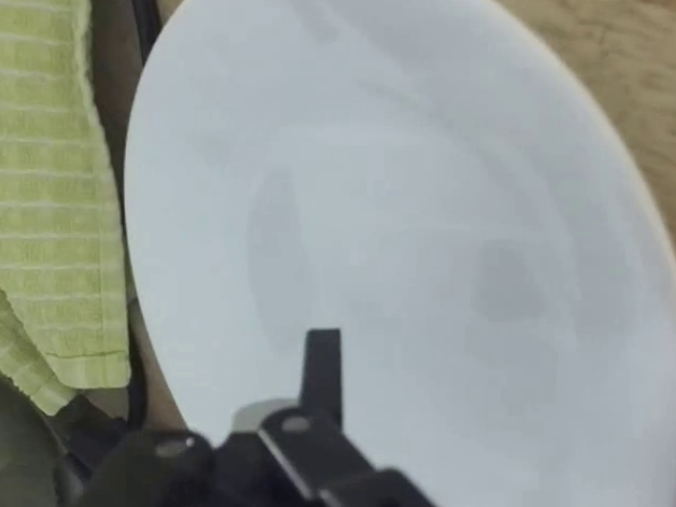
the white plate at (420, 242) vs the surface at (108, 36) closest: white plate at (420, 242)
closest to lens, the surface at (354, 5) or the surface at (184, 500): surface at (184, 500)
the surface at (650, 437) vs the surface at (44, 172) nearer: surface at (650, 437)
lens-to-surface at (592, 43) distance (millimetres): 150
